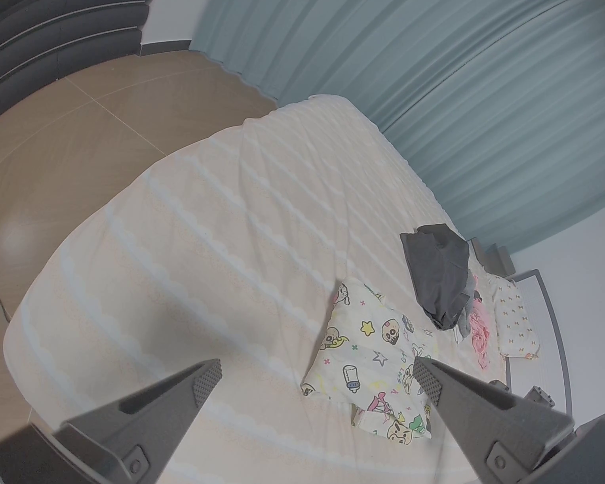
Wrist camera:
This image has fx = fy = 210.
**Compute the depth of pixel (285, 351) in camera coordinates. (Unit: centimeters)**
23.8 centimetres

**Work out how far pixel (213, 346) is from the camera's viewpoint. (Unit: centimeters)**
19.7 centimetres

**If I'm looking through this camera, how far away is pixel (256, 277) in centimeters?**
26.9 centimetres

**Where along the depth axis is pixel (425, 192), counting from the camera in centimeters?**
105.6 centimetres

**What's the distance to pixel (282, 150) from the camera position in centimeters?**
44.6 centimetres

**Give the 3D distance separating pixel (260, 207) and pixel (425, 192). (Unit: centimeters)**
108.5 centimetres

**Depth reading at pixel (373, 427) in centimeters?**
22.1 centimetres

